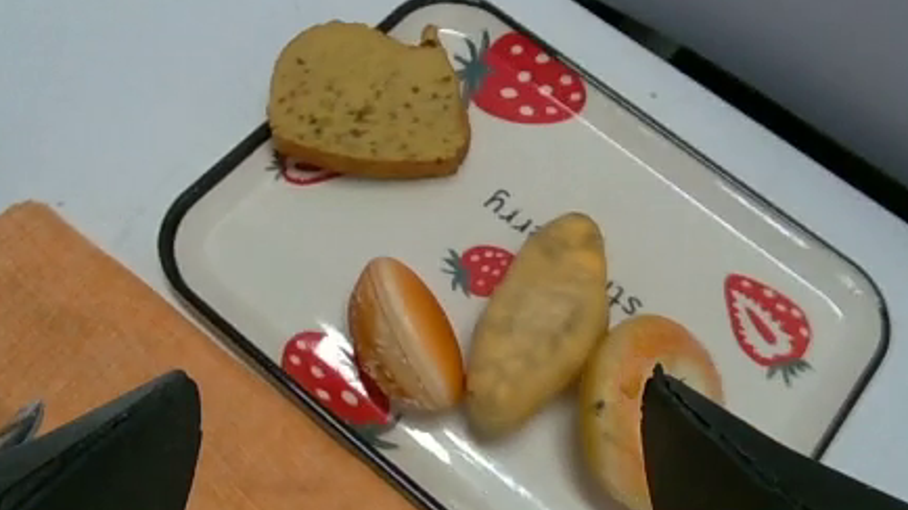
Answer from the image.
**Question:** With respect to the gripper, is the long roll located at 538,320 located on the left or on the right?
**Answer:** Right

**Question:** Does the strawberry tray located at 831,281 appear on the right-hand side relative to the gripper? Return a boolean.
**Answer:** True

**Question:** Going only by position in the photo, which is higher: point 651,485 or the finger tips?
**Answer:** The finger tips

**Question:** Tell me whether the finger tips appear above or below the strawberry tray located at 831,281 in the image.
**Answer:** Below

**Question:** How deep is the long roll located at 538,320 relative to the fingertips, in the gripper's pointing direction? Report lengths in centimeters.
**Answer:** 17.1 cm

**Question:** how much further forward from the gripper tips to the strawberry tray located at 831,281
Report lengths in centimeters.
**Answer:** 22.9 cm

